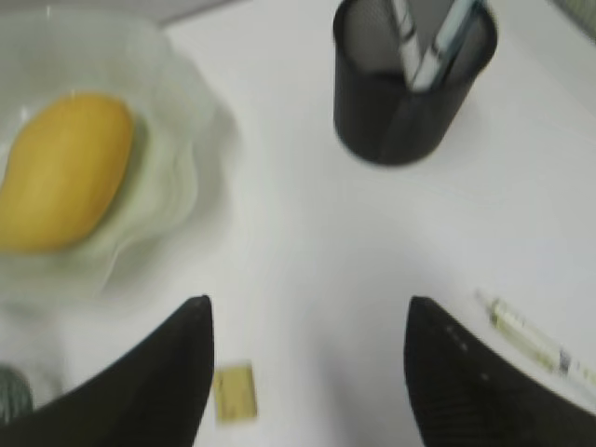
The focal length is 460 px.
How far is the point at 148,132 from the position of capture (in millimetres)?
310

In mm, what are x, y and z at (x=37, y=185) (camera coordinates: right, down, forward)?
(-145, -11, 257)

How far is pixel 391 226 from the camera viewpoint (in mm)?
288

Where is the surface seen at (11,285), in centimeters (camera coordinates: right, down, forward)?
(-16.1, 4.5, 26.1)

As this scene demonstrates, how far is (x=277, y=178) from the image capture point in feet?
0.990

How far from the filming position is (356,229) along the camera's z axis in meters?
0.289

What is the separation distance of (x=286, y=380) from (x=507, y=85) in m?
0.241

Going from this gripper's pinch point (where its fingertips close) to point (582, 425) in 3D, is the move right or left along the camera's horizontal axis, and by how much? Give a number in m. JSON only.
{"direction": "right", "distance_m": 0.038}

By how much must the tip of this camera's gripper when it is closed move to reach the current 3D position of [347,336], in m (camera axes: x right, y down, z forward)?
(0.027, 0.042, 0.152)

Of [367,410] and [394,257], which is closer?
[367,410]

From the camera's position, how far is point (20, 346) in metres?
0.280

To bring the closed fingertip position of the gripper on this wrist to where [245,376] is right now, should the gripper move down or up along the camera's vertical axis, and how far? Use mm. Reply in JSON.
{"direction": "down", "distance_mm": 61}

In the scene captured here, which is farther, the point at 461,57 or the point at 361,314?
the point at 361,314

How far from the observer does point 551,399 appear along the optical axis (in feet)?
0.242

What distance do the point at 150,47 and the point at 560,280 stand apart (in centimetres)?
28.8

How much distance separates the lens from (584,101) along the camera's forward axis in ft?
1.007

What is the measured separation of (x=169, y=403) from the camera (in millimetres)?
87

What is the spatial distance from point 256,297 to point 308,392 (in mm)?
62

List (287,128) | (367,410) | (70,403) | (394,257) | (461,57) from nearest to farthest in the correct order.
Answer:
(70,403)
(461,57)
(367,410)
(394,257)
(287,128)

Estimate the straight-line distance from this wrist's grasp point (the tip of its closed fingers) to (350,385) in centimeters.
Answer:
16.2

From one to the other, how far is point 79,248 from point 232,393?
133mm

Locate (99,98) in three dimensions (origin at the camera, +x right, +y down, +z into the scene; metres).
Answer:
(-0.118, -0.064, 0.275)

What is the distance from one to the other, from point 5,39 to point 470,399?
34.3 centimetres

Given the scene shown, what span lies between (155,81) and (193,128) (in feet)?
0.175

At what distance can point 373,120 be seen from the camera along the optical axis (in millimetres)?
264

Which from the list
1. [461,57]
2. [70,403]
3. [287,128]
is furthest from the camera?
[287,128]

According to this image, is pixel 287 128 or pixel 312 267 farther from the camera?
pixel 287 128
